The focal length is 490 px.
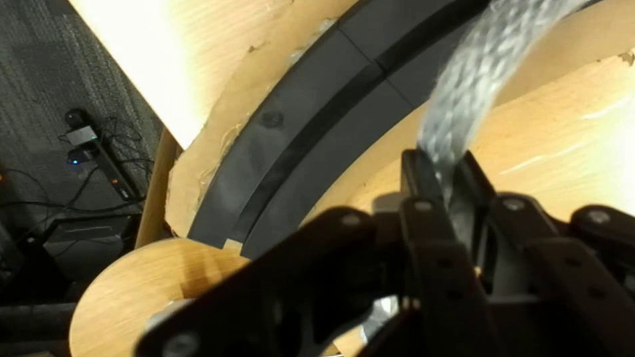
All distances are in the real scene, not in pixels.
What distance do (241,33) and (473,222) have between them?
0.244m

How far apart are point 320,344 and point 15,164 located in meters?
1.790

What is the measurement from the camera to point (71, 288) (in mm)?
1771

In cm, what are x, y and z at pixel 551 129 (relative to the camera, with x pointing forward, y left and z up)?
(32.5, -16.1, 3.4)

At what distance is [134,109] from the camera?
1489mm

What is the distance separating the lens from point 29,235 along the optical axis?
177.5cm

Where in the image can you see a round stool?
[130,321]

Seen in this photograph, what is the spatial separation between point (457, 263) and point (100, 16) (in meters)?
0.328

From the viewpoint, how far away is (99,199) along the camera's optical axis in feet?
5.486

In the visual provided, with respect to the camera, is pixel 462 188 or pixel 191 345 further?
pixel 462 188

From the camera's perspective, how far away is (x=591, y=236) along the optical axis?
112 mm

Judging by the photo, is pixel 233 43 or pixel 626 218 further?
pixel 233 43

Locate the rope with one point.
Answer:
(503, 39)

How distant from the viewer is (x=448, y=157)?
153 mm

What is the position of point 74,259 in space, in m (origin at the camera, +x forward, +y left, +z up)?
(1.772, 0.829, -0.276)

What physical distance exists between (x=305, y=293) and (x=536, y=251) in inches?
1.89

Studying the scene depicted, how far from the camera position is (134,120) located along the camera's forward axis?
150.7cm

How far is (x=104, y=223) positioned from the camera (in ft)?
5.618

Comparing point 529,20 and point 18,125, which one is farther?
point 18,125
